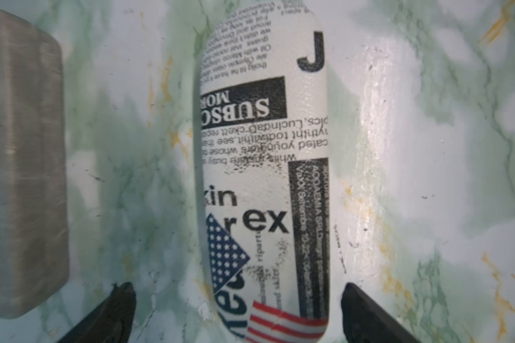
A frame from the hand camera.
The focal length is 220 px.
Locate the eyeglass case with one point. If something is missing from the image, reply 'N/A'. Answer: (265, 176)
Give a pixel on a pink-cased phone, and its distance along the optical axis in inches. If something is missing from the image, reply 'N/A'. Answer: N/A
